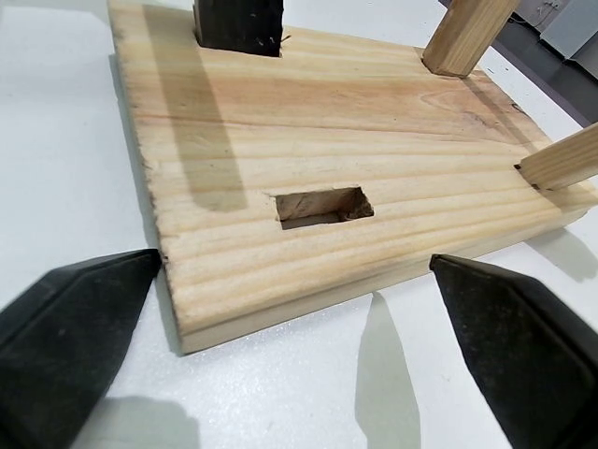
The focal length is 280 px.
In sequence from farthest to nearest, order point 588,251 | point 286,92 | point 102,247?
point 588,251
point 286,92
point 102,247

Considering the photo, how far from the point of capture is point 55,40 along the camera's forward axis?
0.132 metres

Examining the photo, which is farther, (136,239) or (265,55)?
(265,55)

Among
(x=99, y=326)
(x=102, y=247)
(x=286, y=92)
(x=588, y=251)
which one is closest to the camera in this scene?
(x=99, y=326)

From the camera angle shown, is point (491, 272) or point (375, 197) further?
point (375, 197)

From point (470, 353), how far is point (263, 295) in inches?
2.35

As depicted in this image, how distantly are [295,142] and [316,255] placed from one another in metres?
0.048

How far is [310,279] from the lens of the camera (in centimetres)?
8.5

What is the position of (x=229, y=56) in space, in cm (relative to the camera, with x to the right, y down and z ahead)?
(-2.9, -7.9, 12.2)

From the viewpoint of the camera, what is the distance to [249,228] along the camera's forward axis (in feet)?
0.283

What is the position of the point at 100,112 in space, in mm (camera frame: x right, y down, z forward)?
(-83, -54, 120)

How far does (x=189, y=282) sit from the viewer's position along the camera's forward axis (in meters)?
0.074

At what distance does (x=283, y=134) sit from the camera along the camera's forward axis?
11.0 cm

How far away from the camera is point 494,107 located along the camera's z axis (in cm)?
19.3

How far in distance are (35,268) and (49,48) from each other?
0.113 metres

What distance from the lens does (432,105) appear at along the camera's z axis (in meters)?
0.165

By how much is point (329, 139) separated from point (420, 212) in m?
0.048

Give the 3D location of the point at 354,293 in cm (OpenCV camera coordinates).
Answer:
(2.2, 2.0, 10.7)

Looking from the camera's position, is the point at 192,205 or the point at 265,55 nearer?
the point at 192,205

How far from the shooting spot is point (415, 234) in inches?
4.22

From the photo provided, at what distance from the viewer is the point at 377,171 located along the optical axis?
11.8 centimetres

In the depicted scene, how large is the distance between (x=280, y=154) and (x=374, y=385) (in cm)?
8.9
